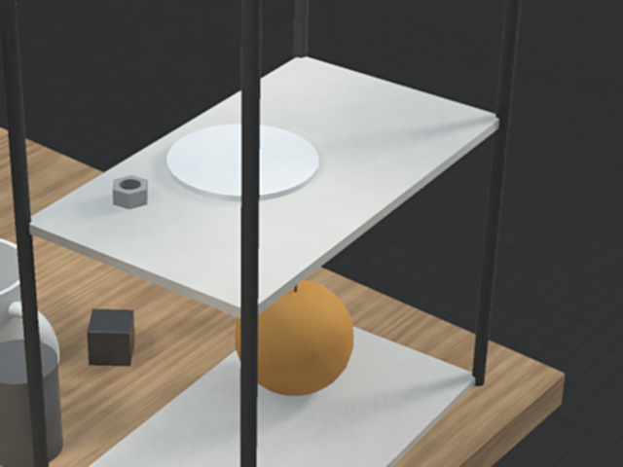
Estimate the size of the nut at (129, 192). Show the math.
Real size ~ 1.9 cm
Endpoints: (113, 192), (147, 192)
Apparent size = 147 - 113 = 34 px
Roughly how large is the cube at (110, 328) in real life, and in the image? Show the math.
Real size ~ 3.9 cm
Endpoints: (110, 364), (111, 309)
Apparent size = sqrt((111 - 110)**2 + (364 - 309)**2) = 55 px
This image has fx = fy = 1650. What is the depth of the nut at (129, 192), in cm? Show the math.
Distance from the camera = focal length * real size / apparent size = 1650 * 1.9 / 34 = 92.2 cm
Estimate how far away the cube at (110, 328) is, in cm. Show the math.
Distance from the camera = focal length * real size / apparent size = 1650 * 3.9 / 55 = 117.0 cm
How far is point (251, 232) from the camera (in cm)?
81.0
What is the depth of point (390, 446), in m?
1.068
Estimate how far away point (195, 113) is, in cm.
336.0
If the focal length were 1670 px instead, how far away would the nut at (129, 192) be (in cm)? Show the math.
Distance from the camera = focal length * real size / apparent size = 1670 * 1.9 / 34 = 93.3 cm
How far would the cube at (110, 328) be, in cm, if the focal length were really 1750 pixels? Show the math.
Distance from the camera = focal length * real size / apparent size = 1750 * 3.9 / 55 = 124.1 cm
